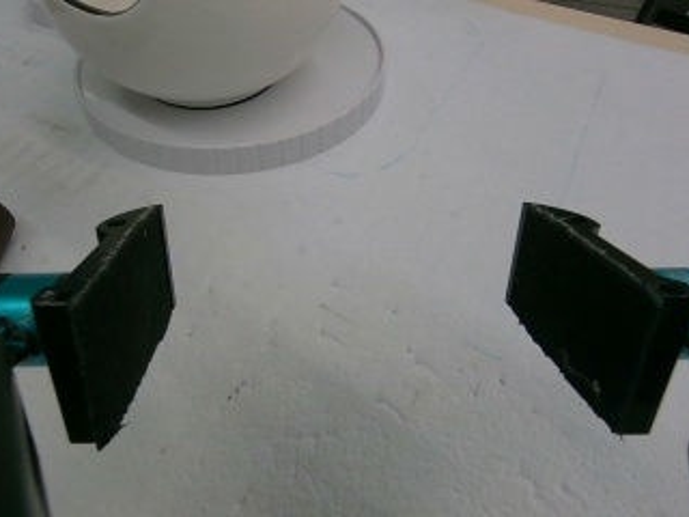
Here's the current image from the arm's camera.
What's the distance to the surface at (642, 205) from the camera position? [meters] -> approx. 0.213 meters
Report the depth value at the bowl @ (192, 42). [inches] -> approx. 6.5 inches
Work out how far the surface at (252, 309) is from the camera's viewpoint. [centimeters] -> approx. 16.8 centimeters
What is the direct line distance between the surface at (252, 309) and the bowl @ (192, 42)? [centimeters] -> approx. 10.0 centimeters
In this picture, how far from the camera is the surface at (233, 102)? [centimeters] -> approx. 22.0 centimeters
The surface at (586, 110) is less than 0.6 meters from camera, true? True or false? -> true
